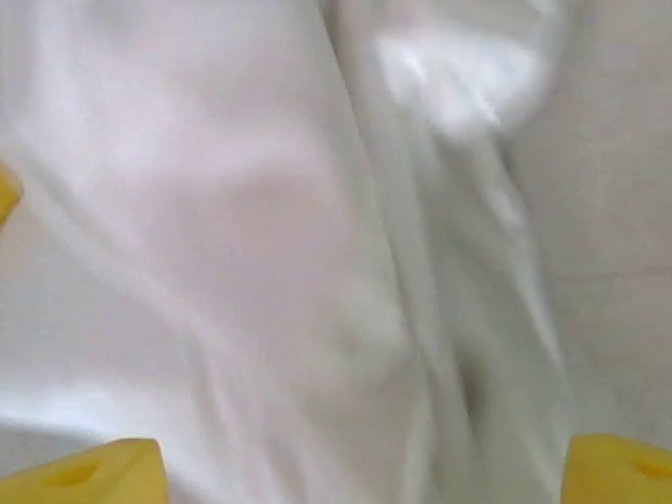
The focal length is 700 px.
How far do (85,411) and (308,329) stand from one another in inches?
3.59

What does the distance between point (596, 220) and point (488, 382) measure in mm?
44

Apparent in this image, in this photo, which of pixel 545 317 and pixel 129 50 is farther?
pixel 129 50

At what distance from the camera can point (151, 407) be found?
0.666 feet

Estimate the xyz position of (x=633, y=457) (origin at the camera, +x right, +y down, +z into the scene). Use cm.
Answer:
(3.5, 2.4, 8.2)

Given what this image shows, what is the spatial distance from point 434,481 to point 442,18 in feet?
0.326

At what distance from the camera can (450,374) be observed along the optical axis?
151 millimetres

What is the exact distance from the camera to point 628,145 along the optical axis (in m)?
0.117

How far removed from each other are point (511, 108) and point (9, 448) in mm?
354

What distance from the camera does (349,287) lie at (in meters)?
0.156

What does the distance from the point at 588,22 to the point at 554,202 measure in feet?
0.108

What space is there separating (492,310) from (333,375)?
0.139 ft

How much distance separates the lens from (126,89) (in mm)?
182

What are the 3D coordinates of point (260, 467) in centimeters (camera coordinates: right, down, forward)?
(-1.9, 5.5, 18.3)

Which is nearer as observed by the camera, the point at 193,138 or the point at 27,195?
the point at 193,138

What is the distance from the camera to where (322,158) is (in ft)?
0.498

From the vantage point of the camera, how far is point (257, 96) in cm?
15.7

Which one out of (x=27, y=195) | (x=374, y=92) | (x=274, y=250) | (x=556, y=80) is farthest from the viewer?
(x=27, y=195)

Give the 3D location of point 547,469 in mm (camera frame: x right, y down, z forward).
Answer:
(43, 44, 144)

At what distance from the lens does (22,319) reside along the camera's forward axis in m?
0.227

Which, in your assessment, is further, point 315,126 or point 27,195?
point 27,195

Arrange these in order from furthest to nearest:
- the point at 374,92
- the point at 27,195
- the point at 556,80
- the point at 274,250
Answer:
the point at 27,195 > the point at 274,250 > the point at 374,92 > the point at 556,80

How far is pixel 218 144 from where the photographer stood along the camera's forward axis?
168mm
